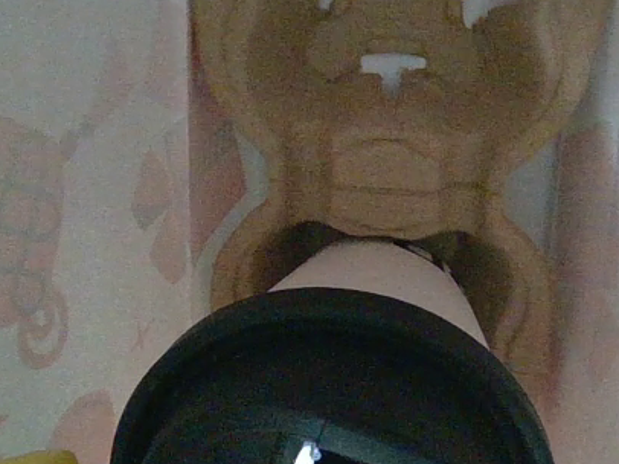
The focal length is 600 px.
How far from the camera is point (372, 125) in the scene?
173 millimetres

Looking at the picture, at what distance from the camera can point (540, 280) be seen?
0.179 m

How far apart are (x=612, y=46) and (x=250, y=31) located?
9.6cm

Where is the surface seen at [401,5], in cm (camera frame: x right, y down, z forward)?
(3.1, -7.5, 19.6)

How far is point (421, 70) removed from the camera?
201 mm

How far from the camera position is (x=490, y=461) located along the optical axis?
3.63 inches

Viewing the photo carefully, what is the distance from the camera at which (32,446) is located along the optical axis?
0.355 feet

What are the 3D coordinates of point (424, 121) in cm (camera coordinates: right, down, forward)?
(3.4, -3.2, 17.4)

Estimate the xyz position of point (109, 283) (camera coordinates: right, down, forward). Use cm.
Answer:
(-4.3, 1.1, 13.3)

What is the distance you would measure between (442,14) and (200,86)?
0.084m

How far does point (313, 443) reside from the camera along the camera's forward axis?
0.090m

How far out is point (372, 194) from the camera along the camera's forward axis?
17.5cm

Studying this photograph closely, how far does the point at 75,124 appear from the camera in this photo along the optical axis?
0.366 ft

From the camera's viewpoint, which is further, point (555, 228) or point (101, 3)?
point (555, 228)

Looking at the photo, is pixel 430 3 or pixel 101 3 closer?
pixel 101 3

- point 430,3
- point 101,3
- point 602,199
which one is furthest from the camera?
point 430,3

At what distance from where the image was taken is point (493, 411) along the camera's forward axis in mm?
98

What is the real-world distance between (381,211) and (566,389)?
87mm

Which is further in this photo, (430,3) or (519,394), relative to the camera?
(430,3)

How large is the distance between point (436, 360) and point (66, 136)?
0.076 meters

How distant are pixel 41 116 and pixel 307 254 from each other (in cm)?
11.2

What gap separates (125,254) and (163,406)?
43 mm

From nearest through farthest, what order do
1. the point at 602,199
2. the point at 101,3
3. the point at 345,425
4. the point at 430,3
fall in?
the point at 345,425 < the point at 101,3 < the point at 602,199 < the point at 430,3
